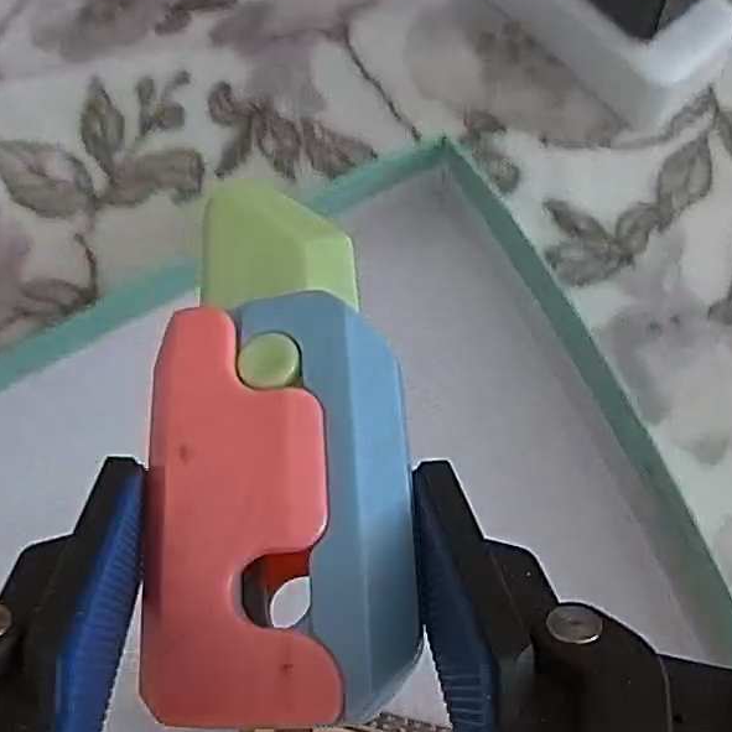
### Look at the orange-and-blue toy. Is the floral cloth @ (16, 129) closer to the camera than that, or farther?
farther

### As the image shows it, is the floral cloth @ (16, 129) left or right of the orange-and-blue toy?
left

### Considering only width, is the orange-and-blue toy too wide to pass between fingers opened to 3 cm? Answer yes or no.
yes

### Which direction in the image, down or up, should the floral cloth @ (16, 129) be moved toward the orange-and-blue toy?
down

